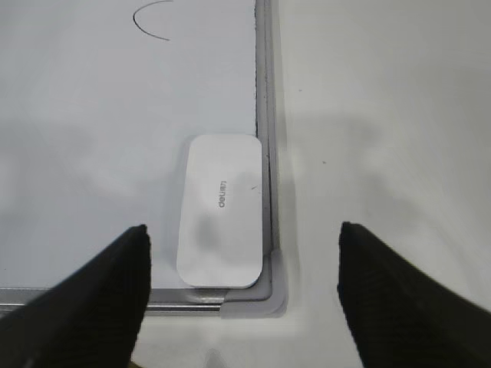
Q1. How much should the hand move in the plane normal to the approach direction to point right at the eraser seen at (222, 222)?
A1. 1 cm left, 7 cm down

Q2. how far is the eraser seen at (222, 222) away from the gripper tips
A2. 15 cm

